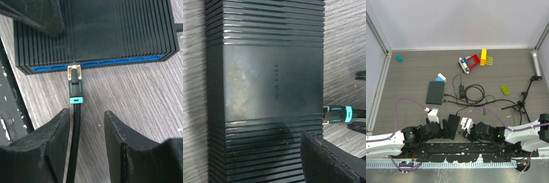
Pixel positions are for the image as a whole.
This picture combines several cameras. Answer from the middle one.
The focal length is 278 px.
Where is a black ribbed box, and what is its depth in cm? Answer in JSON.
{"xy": [263, 76], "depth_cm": 14.8}
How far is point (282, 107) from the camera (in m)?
0.15
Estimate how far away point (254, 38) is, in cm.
14.3
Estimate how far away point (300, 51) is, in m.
0.16
